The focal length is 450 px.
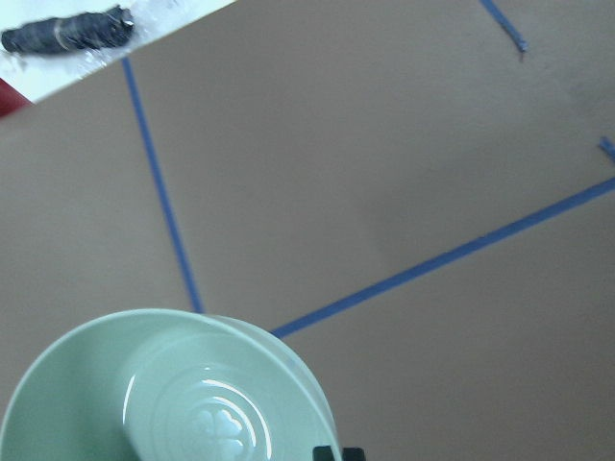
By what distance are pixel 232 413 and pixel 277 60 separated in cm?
42.1

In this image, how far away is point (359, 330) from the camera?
0.387 meters

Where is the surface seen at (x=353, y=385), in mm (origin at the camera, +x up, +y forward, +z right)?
(-127, 373, 38)

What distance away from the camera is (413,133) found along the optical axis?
44.0 centimetres

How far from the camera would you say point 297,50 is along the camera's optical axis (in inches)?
20.09

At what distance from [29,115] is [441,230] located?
0.538 metres

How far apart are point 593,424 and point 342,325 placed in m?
0.199

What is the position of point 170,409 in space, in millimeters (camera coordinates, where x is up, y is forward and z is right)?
(-78, 197, -61)

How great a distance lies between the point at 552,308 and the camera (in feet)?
1.169

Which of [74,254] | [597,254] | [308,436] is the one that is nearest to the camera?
[308,436]

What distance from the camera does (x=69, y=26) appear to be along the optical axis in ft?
2.375

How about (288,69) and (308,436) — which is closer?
(308,436)

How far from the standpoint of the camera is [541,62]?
43.3cm

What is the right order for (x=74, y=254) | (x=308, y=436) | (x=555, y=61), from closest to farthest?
1. (x=308, y=436)
2. (x=555, y=61)
3. (x=74, y=254)

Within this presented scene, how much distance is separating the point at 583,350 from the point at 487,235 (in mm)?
114

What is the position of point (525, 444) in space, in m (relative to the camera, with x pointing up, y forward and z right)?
(-0.156, 0.329, 0.160)

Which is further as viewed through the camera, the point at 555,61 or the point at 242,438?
the point at 555,61

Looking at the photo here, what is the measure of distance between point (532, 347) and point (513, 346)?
14mm

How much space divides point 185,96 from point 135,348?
40.0 centimetres

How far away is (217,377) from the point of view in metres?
0.195

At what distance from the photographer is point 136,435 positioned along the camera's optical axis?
0.200 meters

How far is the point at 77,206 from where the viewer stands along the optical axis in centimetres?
51.0
